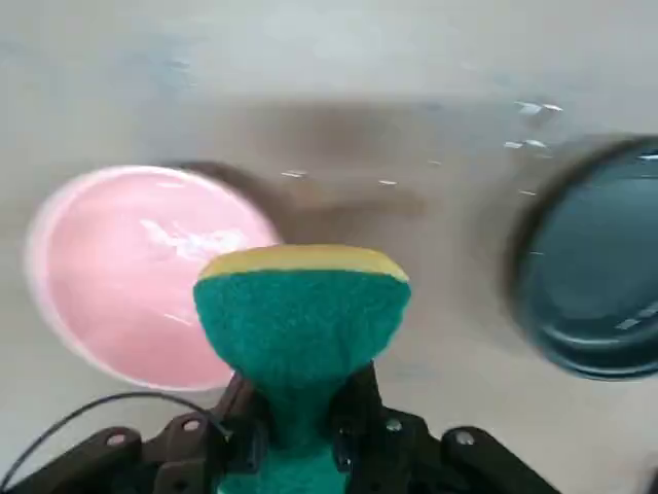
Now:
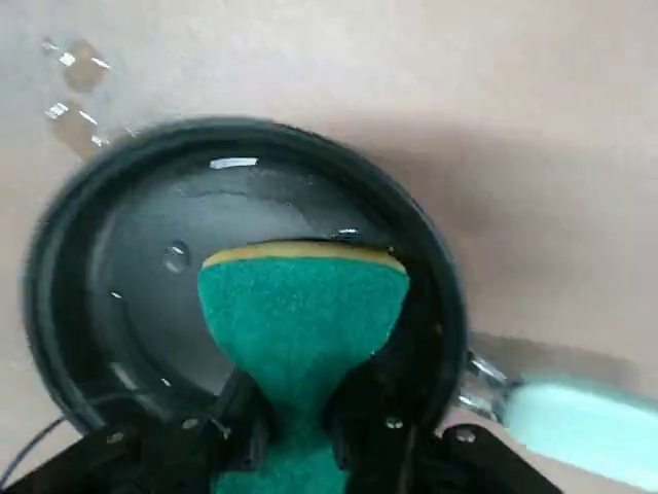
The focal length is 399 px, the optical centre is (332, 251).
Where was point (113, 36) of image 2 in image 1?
[561, 91]
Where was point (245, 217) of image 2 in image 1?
[628, 192]
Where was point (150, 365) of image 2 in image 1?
[543, 300]
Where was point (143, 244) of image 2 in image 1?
[558, 219]
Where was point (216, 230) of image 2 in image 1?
[607, 203]
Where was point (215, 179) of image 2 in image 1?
[618, 171]
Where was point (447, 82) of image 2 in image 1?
out of view
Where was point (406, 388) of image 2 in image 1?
out of view
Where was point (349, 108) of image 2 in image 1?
out of view
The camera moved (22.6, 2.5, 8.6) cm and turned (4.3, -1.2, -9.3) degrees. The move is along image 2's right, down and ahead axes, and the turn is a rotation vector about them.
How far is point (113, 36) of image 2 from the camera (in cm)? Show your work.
Same point in image 1: (561, 91)
Lens distortion: small
Without the rotation = (561, 91) rotated by (-4.3, 1.2, 9.3) degrees = (587, 162)
Parallax in x = 587 - 113 = 474 px
Pixels from centre = 587 - 332 = 255 px
Depth = (focal length * move right - pixels from centre * move ahead) / parallax = (399 * 22.6 - 255 * 8.6) / 474 = (9017.4 - 2193) / 474 = 6824.4 / 474 = 14.4 cm
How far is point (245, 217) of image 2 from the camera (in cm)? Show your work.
Same point in image 1: (628, 192)
Lens distortion: small
Without the rotation = (628, 192) rotated by (-4.3, 1.2, 9.3) degrees = (643, 271)
Parallax in x = 643 - 245 = 398 px
Pixels from centre = 643 - 332 = 311 px
Depth = (focal length * move right - pixels from centre * move ahead) / parallax = (399 * 22.6 - 311 * 8.6) / 398 = (9017.4 - 2674.6) / 398 = 6342.8 / 398 = 15.9 cm
